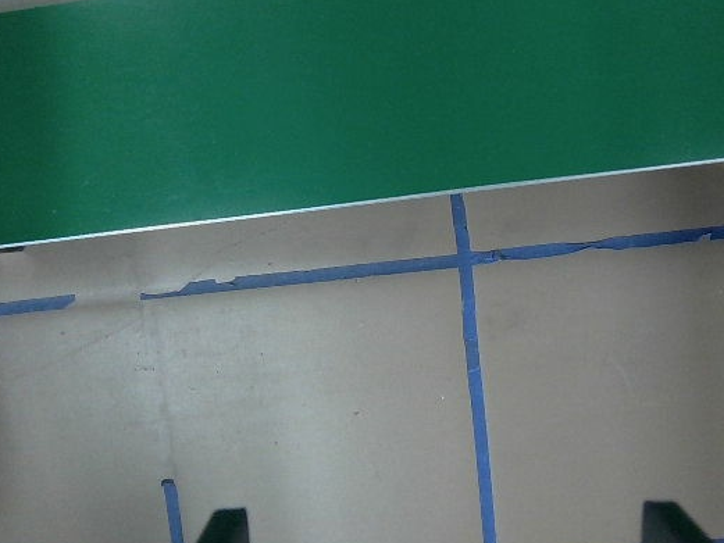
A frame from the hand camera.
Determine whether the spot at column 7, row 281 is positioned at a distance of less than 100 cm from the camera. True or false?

true

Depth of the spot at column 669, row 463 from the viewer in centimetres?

approximately 48.1 cm

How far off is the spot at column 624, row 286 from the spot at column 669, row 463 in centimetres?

approximately 14.1 cm

